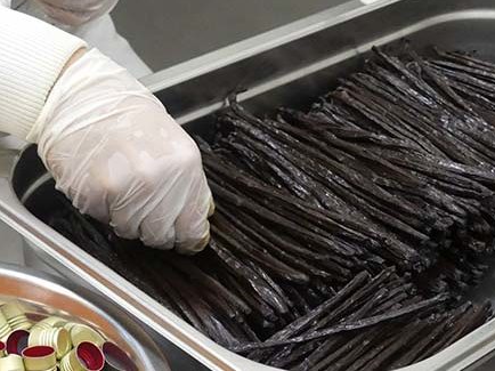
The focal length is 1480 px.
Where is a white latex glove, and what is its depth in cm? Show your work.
Location: (123, 155)
Endpoints: (59, 78), (201, 249)
Size in the image = √((201 - 59)² + (249 - 78)²) = 222 px
Real size ≈ 13.0 cm
Distance = focal length × real size / size in the image = 1480 × 13.0 / 222 = 86.7 cm
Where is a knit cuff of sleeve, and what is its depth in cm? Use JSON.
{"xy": [6, 70], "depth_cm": 88.2}
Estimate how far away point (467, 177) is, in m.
0.92
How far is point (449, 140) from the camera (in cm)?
97.1
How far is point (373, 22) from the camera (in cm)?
106.0
